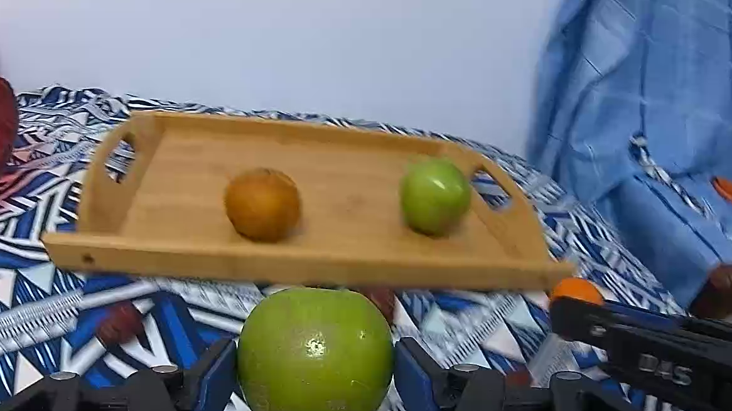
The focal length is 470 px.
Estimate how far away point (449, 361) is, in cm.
26.7
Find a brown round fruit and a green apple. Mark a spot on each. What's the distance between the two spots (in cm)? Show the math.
Brown round fruit: at (263, 203), depth ≈ 30.3 cm
Green apple: at (315, 362), depth ≈ 13.0 cm
Offset in the image plane ≈ 6.6 cm
Depth offset = 30.3 - 13.0 = 17.3 cm
Total distance = sqrt(offset in the image plane^2 + depth offset^2) = sqrt(6.6^2 + 17.3^2) = 18.5 cm
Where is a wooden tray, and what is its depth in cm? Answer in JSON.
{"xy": [196, 252], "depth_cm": 27.6}
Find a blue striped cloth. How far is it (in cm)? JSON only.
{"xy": [685, 58], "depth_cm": 58.4}
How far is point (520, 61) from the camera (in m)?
0.708
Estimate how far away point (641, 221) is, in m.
0.542
